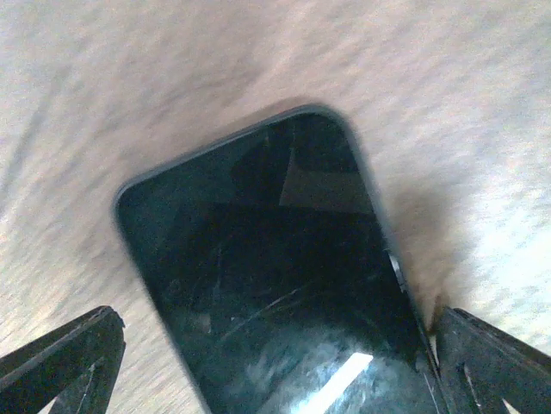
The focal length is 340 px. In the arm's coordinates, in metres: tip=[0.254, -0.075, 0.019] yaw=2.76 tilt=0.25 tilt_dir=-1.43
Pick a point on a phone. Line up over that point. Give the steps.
Phone: pixel (256, 236)
Where the gripper would land: (281, 318)
Error right in the image ≈ -0.007 m
Error up in the image ≈ 0.025 m
Image right, in the arm's axes = (cos(yaw), sin(yaw)) = (cos(2.76), sin(2.76)) = (-0.928, 0.372)
Image up, in the arm's axes = (-sin(yaw), cos(yaw)) = (-0.372, -0.928)
Move = error right × image right + error up × image up = -0.007 × (-0.928, 0.372) + 0.025 × (-0.372, -0.928) = (-0.003, -0.026) m
Goal = tip + move = (0.254, -0.075) + (-0.003, -0.026) = (0.251, -0.101) m
Length of the move = √((-0.003)² + (-0.026)²) = 0.026 m
Already lined up (within 0.02 m)? 0.026 ≥ 0.02, so no
